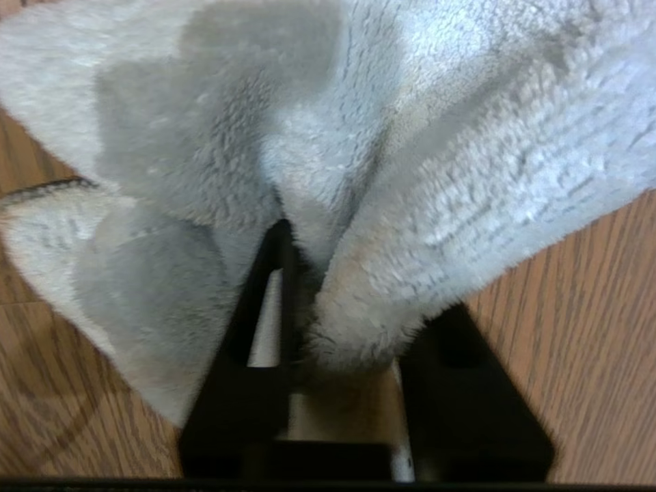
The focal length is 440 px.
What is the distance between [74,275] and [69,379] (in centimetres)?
7.2

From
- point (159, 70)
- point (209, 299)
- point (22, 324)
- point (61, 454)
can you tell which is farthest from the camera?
point (61, 454)

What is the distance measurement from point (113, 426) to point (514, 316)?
18.3cm

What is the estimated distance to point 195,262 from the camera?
12.7 cm

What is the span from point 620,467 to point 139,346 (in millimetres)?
274

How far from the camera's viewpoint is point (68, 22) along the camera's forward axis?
99mm

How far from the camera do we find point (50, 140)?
11.4 cm

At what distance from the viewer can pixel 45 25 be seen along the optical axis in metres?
0.098

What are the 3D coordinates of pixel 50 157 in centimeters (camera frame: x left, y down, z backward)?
(9.0, -2.9, -13.7)

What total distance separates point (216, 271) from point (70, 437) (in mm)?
124

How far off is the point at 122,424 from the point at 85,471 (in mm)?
33

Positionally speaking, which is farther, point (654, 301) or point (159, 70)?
point (654, 301)

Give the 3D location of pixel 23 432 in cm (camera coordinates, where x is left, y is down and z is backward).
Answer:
(13.2, 8.1, -18.2)

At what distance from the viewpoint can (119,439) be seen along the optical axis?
0.191 metres

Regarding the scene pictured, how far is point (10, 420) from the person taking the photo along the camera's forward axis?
178 mm

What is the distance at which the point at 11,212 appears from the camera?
0.423 feet

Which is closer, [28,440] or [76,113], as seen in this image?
[76,113]

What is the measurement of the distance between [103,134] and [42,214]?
0.128 feet

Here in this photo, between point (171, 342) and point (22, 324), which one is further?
point (22, 324)

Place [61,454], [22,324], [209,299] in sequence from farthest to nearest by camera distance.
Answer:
[61,454] → [22,324] → [209,299]

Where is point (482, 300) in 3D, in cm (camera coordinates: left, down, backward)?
(-6.5, 2.3, -19.0)

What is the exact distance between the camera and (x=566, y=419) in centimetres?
23.2

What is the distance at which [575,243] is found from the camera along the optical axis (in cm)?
18.6
